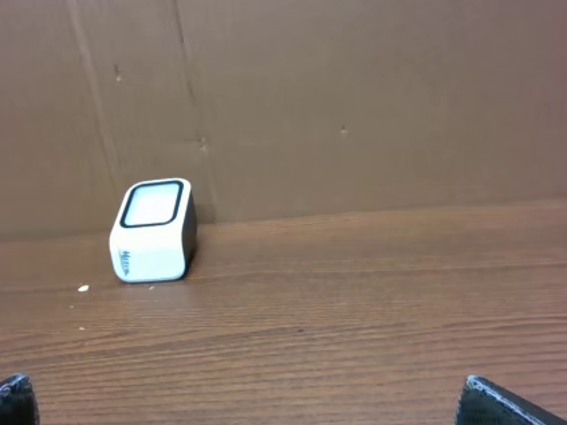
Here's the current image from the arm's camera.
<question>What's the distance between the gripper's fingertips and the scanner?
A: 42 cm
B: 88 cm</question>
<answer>A</answer>
